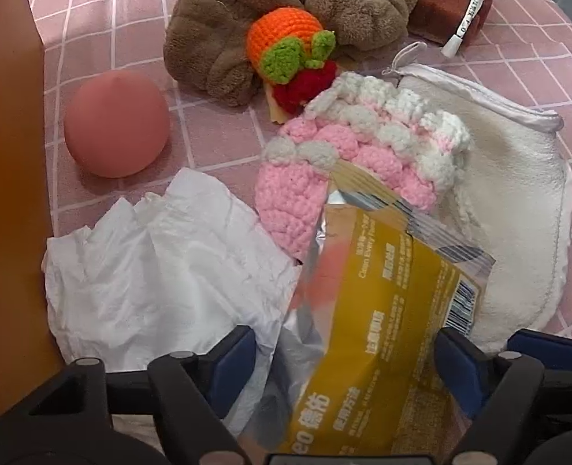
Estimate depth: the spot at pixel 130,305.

~15.6 cm

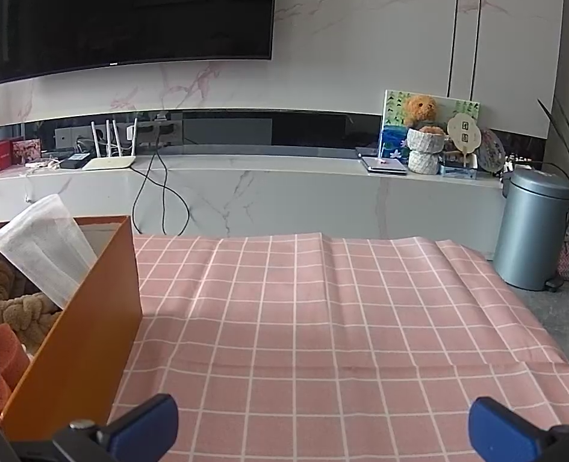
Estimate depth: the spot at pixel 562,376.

~37.0 cm

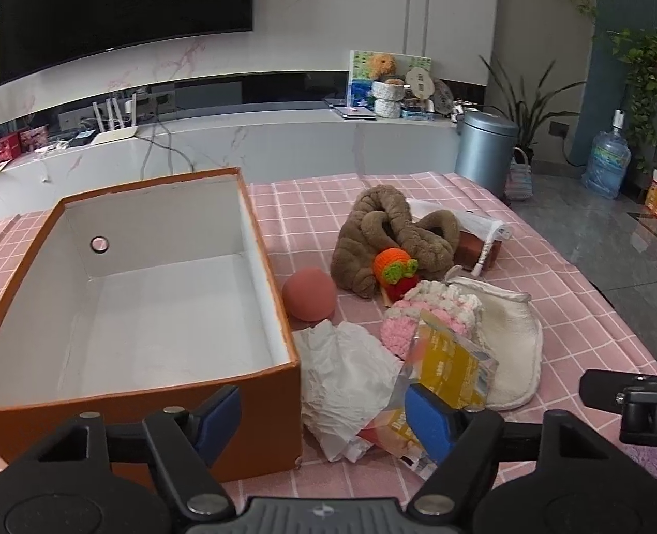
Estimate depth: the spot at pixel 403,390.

~27.7 cm

